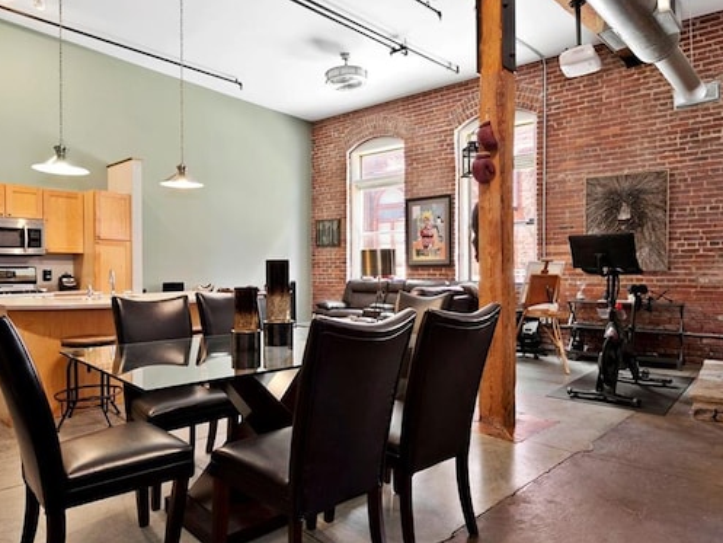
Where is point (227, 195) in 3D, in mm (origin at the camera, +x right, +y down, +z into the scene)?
(-2133, -1201, 7849)

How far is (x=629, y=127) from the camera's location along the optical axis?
6.05 m

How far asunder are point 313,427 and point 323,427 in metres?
0.04

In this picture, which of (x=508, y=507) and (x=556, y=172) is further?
(x=556, y=172)

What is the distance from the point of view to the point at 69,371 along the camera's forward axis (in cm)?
359

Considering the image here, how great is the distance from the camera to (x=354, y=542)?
207 cm

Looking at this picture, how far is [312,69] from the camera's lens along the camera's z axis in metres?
6.88

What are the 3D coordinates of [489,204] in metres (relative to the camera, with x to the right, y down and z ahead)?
(0.86, -0.45, 3.44)

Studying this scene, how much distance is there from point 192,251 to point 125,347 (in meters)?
5.02

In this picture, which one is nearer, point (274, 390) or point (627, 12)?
point (274, 390)

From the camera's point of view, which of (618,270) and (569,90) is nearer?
(618,270)

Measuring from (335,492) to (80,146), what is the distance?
6.05 m

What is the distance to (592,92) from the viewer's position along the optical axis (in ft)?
20.6

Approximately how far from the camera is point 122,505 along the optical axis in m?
2.35

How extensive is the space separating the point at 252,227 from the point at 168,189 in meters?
1.58

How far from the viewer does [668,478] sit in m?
2.78

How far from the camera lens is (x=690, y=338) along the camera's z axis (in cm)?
569

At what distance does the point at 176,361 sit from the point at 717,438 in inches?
136

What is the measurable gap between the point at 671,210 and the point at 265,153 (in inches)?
232

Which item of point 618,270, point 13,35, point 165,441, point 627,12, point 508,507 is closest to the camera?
point 165,441

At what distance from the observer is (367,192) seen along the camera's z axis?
869 centimetres

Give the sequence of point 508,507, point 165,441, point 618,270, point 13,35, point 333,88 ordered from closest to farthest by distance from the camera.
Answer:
point 165,441 → point 508,507 → point 618,270 → point 13,35 → point 333,88

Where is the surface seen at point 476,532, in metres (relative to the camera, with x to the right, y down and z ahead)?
(0.49, 1.11, 2.15)
